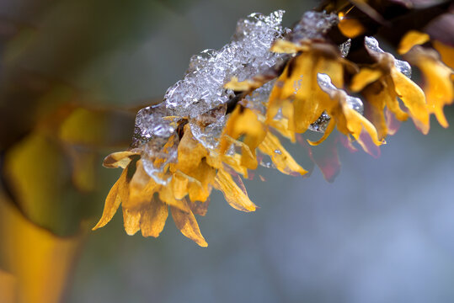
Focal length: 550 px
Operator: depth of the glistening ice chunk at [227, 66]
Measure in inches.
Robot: The depth is 3.9 inches.
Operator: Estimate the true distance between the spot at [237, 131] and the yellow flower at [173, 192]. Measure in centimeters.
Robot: About 1.5 centimeters.
